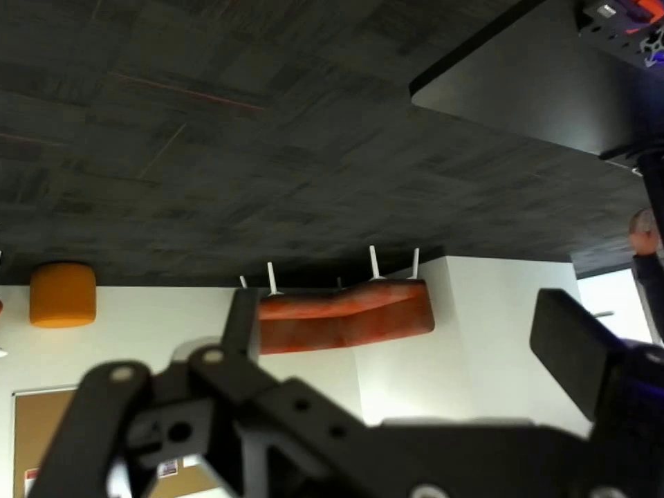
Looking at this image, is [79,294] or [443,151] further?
[79,294]

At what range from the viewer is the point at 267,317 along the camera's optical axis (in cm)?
559.6

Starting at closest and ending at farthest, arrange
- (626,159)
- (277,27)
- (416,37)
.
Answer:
(626,159)
(277,27)
(416,37)

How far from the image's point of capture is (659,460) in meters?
0.081

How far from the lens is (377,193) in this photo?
3.460 metres

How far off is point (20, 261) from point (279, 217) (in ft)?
7.250

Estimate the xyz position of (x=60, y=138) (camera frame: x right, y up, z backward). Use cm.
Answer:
(-123.0, 50.0, -222.8)

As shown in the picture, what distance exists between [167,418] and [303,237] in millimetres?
4202

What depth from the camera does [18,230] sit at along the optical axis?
10.967 ft

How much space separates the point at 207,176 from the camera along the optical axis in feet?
9.335

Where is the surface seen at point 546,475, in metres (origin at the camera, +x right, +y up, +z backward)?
(0.035, -0.037, -0.086)

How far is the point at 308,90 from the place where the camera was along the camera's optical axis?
6.964 ft

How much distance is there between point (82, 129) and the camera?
7.176 ft

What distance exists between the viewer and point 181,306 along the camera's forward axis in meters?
5.296

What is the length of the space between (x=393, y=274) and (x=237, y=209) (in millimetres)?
2935

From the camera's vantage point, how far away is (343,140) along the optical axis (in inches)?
102.57

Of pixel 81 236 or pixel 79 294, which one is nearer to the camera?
pixel 81 236

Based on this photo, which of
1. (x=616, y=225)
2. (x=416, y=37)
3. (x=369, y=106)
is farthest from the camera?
(x=616, y=225)

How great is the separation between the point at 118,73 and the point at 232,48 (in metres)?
0.440

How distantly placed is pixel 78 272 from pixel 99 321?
62.0 centimetres

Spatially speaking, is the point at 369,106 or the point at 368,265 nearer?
the point at 369,106

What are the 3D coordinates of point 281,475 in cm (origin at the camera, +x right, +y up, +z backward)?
(-1.0, -4.6, -10.3)

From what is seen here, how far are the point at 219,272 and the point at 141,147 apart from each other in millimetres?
2921
